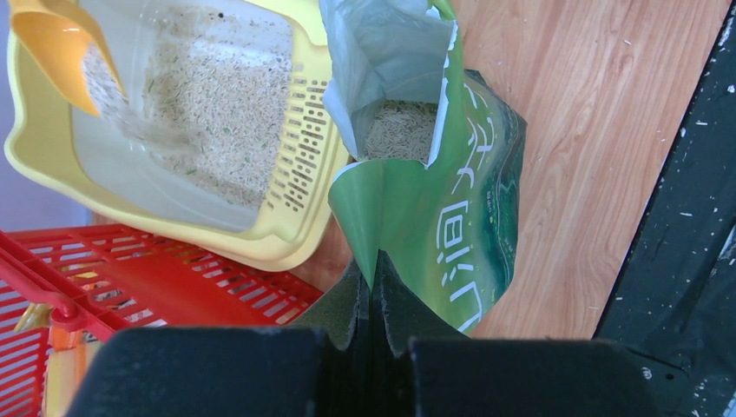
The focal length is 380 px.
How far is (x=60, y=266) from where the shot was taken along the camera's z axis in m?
0.31

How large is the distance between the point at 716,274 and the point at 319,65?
0.39 m

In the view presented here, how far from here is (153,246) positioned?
0.40m

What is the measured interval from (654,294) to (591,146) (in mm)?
150

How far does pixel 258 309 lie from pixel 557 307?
302mm

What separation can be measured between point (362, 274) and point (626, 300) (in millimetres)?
352

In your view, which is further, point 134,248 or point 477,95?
point 134,248

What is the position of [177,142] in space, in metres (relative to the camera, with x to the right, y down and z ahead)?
(-0.263, -0.094, 0.497)

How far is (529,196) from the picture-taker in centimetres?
37.1

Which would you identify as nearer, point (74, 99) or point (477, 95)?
point (477, 95)

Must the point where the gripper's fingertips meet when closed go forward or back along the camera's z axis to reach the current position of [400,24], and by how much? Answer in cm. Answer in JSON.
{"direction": "forward", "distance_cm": 2.6}

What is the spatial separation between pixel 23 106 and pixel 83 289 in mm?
240

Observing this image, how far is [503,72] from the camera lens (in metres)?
0.36

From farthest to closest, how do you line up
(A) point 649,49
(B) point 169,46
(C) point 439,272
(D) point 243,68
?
(B) point 169,46 → (D) point 243,68 → (A) point 649,49 → (C) point 439,272

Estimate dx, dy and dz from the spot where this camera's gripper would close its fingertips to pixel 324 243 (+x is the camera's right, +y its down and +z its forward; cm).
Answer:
(-6.1, 2.1, 31.0)

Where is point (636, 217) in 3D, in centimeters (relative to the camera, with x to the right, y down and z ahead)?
(24.2, 0.5, 34.3)

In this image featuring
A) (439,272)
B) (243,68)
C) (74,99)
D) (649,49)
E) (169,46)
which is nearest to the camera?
(439,272)

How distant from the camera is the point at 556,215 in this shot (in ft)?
1.20

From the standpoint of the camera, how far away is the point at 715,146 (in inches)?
12.29

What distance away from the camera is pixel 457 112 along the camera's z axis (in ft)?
0.55

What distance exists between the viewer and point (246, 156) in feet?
1.52

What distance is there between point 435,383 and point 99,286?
36.4 centimetres

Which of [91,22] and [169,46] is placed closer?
[91,22]

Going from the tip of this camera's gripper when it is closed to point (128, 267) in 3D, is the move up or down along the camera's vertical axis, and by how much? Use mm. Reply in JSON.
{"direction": "down", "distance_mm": 34}

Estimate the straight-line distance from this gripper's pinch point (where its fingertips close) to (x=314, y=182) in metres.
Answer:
0.20

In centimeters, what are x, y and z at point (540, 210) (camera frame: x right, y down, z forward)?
(16.4, -0.2, 37.0)

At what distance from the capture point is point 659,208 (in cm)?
33.4
